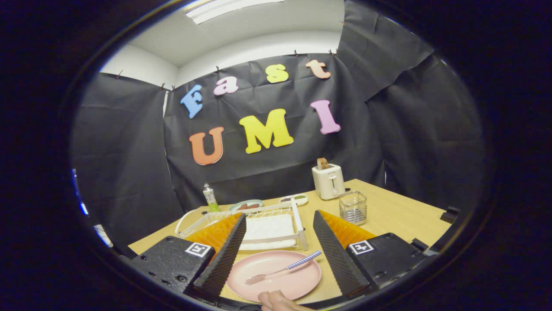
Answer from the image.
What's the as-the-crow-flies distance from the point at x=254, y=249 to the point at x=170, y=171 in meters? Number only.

1.050

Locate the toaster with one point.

x=328, y=181

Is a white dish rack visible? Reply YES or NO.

YES

